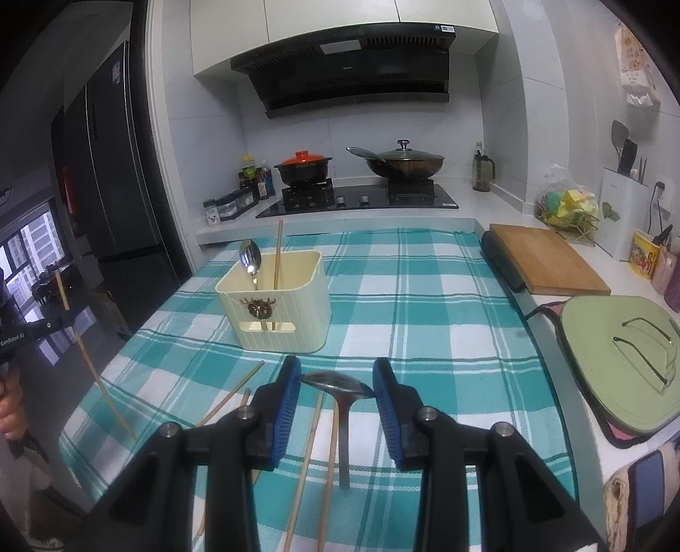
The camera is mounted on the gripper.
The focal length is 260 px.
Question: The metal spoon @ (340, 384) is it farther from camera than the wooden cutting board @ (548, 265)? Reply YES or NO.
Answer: NO

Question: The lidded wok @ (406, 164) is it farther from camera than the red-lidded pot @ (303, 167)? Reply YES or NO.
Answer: NO

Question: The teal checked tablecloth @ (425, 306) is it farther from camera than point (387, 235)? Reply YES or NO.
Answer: NO

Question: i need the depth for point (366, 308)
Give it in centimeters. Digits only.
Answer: 49.8

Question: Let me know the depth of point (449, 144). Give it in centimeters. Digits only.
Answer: 104.9

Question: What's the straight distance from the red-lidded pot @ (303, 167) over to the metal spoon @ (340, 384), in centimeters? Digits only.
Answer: 100.9

